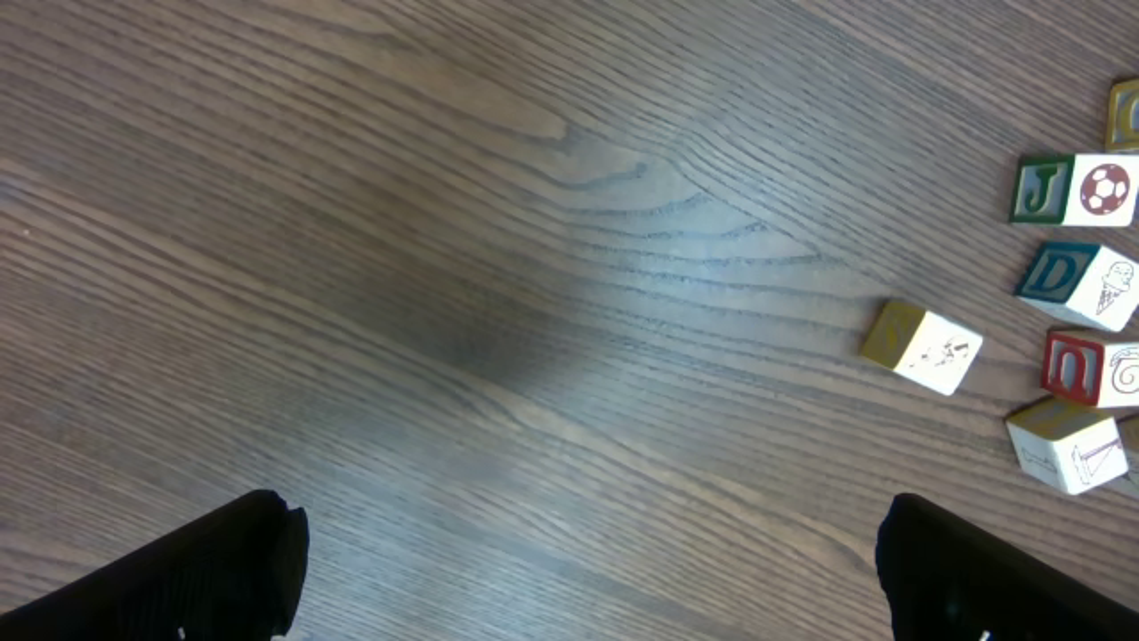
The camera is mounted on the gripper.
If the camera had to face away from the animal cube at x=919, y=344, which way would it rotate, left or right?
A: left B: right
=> A
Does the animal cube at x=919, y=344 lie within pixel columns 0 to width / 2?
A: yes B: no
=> B
